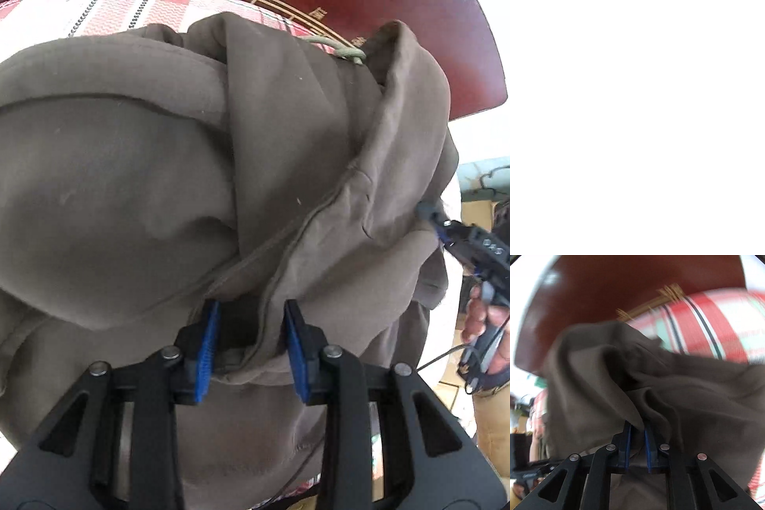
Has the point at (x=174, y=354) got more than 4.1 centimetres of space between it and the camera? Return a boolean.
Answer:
True
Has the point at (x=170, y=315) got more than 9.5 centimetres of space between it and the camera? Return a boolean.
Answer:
True
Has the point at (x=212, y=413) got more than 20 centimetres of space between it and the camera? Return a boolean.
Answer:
False
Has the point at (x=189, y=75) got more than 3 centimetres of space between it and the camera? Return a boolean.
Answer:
True
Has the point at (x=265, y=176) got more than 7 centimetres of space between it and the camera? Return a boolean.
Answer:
True
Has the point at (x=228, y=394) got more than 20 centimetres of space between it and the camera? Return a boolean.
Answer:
False
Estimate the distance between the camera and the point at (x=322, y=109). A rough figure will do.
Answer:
10 centimetres
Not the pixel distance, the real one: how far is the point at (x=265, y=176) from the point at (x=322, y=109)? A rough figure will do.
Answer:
5 centimetres
